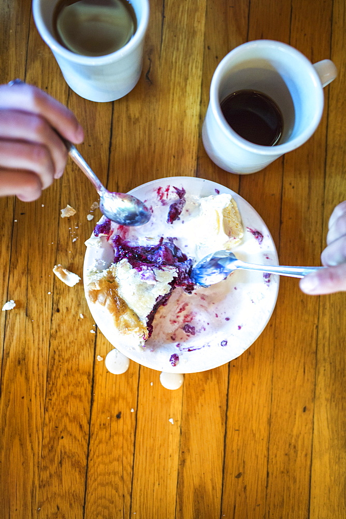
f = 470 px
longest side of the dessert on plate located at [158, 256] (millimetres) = 154
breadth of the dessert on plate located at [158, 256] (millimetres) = 105
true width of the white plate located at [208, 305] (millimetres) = 178
